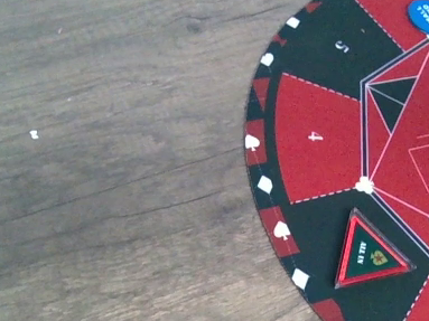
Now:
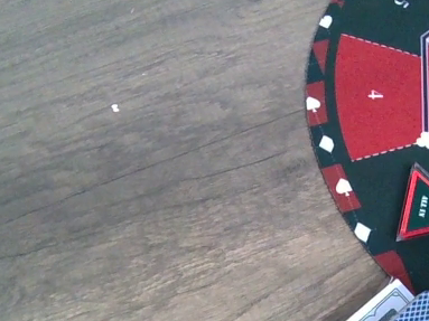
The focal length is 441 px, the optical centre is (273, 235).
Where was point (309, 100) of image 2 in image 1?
[248, 138]
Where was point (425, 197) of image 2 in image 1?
[363, 243]
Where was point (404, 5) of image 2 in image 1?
[345, 49]
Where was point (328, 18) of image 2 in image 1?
[270, 56]
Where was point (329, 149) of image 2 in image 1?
[268, 190]
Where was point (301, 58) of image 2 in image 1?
[241, 94]
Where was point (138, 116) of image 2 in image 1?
[60, 145]
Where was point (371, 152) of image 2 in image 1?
[310, 195]
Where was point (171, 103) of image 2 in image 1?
[99, 133]
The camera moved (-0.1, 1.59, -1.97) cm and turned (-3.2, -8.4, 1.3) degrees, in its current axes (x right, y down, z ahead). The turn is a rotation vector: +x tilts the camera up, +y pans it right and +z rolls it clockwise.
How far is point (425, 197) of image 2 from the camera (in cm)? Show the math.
Match in image 1: (363, 243)
Lens distortion: small
Without the rotation = (363, 243) rotated by (3.2, 8.4, -1.3) degrees = (433, 215)
Shift in y = 215 - 197 = 18 px
Pixels from centre = 215 - 235 = -20 px
Depth = (focal length * move down - pixels from centre * move ahead) / shift = (441 * 1.59 - (-20) * (-1.97)) / 18 = (701.19 - 39.4) / 18 = 661.79 / 18 = 36.8 cm
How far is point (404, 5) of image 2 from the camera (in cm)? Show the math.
Match in image 1: (345, 49)
Lens distortion: small
Without the rotation = (345, 49) rotated by (3.2, 8.4, -1.3) degrees = (412, 9)
Shift in x = 412 - 404 = 8 px, too small to triangulate
Depth by eye ~ 43.0 cm
